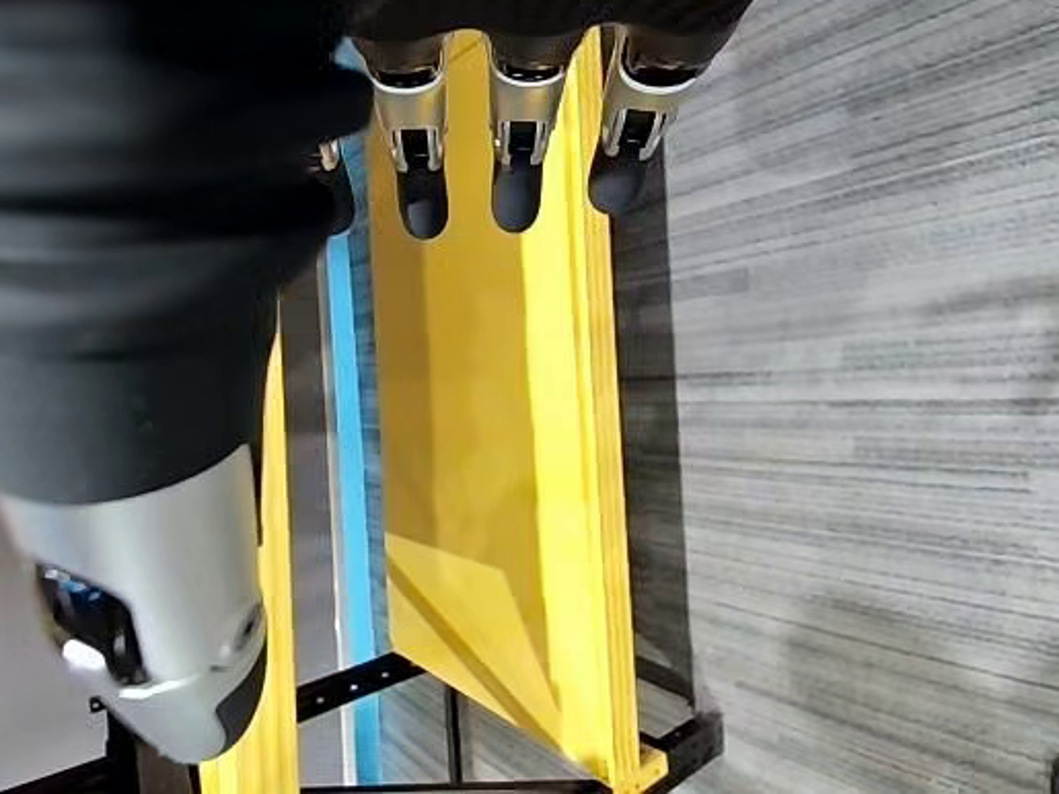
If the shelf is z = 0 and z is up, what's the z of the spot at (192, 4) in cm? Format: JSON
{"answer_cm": 43.5}
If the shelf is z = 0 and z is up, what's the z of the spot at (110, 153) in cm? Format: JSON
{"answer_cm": 44.0}
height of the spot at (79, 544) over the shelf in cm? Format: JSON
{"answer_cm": 44.2}
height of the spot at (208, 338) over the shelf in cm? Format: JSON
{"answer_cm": 43.1}
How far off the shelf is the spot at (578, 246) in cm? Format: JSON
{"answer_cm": 0.0}
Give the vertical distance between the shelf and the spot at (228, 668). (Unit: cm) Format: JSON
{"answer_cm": 42.6}
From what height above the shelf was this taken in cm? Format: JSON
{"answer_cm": 44.7}
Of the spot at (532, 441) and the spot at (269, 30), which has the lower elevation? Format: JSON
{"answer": "spot at (532, 441)"}
